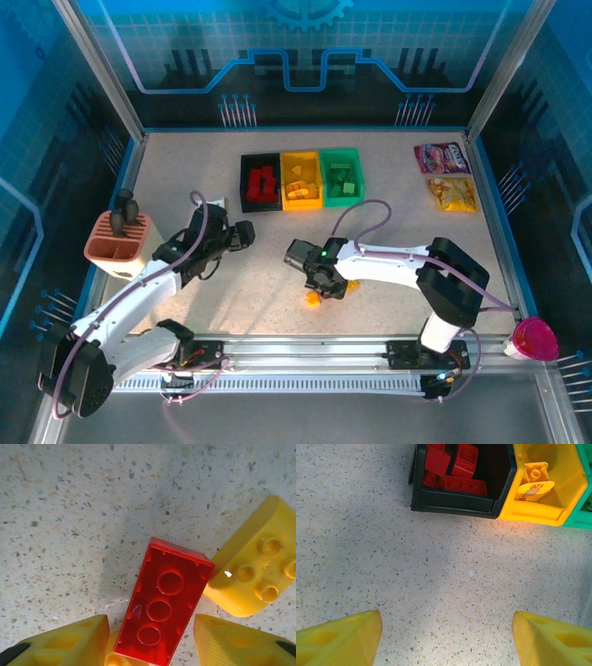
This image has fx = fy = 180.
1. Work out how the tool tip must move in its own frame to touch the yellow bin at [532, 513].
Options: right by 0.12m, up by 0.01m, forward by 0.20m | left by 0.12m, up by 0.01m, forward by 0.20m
right by 0.12m, up by 0.01m, forward by 0.20m
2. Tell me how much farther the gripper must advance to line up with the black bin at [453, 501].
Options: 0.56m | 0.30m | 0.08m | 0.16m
0.16m
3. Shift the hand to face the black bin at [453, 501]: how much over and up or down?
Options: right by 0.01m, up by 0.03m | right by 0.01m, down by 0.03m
right by 0.01m, up by 0.03m
